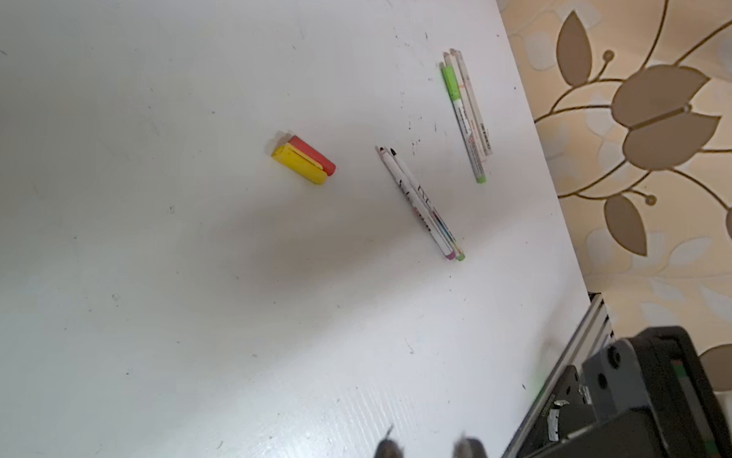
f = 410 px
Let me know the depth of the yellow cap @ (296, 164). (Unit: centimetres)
32.5 cm.

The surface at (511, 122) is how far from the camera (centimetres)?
59.6 cm.

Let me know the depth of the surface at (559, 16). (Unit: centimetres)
65.2 cm.

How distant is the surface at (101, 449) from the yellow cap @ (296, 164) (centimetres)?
19.3 cm.

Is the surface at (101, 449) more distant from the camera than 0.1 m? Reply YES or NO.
YES.

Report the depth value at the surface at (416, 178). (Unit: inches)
16.7 in.

